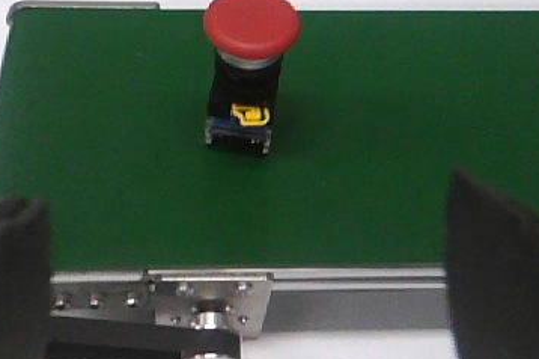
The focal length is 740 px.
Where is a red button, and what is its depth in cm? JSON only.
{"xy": [250, 23], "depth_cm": 29.0}
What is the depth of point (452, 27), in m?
0.402
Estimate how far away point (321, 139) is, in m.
0.350
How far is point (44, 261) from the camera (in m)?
0.112
